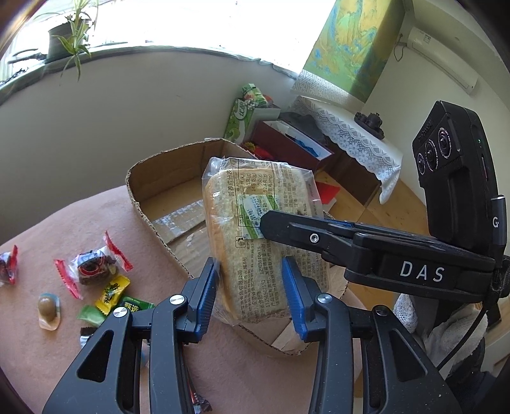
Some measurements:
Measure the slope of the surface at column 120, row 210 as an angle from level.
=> 0°.
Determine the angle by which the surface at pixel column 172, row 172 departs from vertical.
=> 7°.
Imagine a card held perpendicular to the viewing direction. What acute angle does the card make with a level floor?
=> 46°.
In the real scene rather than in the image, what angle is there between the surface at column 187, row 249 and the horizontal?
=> 3°.
